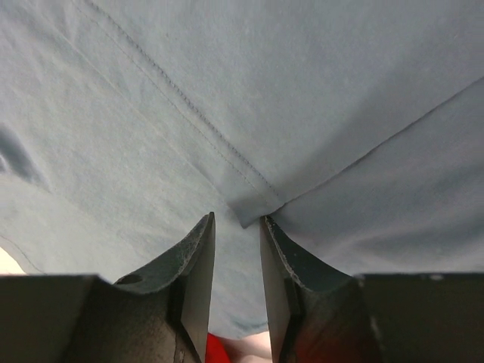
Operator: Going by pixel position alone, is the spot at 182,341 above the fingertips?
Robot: No.
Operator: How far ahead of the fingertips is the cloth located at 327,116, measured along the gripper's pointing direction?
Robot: It's 1.4cm.
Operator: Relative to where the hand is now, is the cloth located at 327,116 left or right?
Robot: Right, I think.
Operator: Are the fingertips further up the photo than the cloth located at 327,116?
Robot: No.
